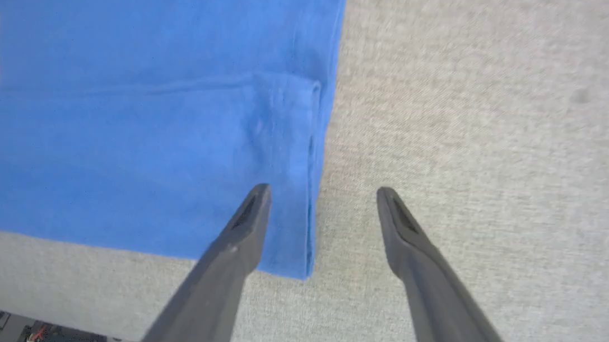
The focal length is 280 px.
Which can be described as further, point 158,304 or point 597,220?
point 158,304

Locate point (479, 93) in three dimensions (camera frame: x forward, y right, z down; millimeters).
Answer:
(122, 80, -35)

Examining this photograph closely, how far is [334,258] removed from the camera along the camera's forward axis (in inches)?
5.60

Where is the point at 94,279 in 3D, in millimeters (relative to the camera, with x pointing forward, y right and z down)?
(167, -126, 65)

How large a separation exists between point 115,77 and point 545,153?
209 mm

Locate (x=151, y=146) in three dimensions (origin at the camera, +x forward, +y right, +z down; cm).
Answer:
(13.6, -7.4, -1.2)

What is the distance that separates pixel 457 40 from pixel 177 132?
0.136 m

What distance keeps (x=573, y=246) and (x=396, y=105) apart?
115 millimetres

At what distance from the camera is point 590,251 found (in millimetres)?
131

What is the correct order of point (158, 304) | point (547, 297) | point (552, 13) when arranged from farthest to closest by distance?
1. point (158, 304)
2. point (547, 297)
3. point (552, 13)

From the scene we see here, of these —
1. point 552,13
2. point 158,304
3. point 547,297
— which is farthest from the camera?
point 158,304

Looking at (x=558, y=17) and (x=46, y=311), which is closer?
(x=558, y=17)

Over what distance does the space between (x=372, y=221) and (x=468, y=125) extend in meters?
0.063

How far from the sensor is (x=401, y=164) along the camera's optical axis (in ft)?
0.423

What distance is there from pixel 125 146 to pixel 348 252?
0.403 feet

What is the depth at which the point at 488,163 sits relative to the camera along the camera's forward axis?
12.6 cm

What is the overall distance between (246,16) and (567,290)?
212 mm

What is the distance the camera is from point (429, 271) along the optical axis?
7.1 cm

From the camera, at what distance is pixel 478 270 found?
0.138 meters

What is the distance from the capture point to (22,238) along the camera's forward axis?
0.165m

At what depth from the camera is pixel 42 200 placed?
152 millimetres

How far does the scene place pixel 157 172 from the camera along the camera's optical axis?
13.9cm
